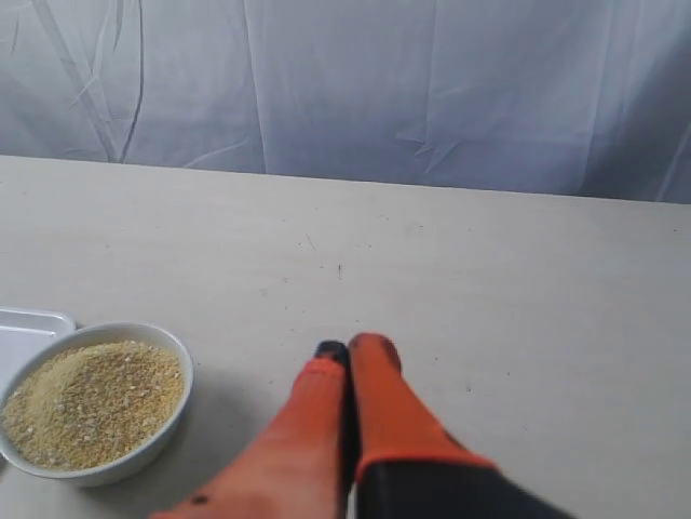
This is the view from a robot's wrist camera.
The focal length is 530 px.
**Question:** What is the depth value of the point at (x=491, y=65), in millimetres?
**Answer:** 680 millimetres

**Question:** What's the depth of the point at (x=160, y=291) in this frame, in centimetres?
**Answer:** 52 centimetres

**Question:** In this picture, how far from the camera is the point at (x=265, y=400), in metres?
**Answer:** 0.42 metres

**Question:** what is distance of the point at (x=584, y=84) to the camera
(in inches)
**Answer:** 27 inches

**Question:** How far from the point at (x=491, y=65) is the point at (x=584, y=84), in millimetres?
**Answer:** 118 millimetres

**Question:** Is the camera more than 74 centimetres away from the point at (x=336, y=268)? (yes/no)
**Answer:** no

